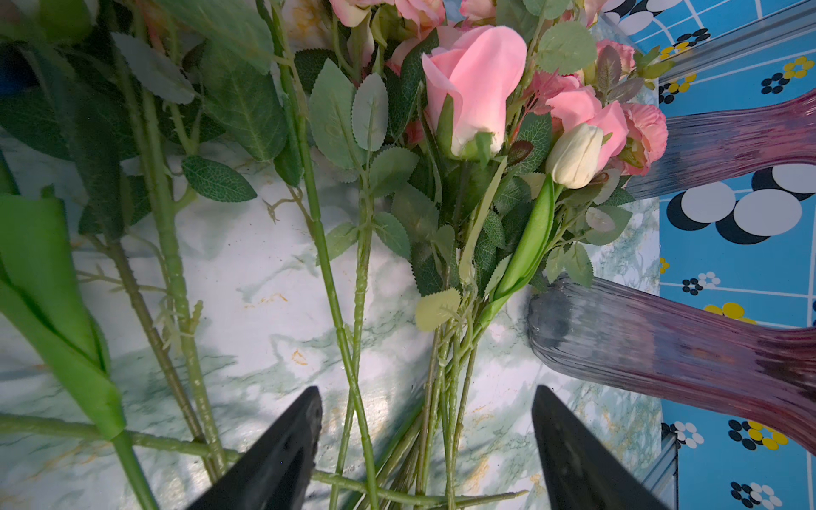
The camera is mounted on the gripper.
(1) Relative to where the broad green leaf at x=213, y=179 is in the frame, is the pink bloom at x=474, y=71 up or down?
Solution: up
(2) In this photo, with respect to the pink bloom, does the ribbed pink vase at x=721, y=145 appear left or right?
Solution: right
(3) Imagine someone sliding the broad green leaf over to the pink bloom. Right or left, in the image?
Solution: right
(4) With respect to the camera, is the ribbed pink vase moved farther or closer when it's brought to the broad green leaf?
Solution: closer
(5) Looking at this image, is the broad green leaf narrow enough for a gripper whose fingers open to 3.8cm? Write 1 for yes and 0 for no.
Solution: 1
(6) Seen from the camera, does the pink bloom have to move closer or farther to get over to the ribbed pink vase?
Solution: farther
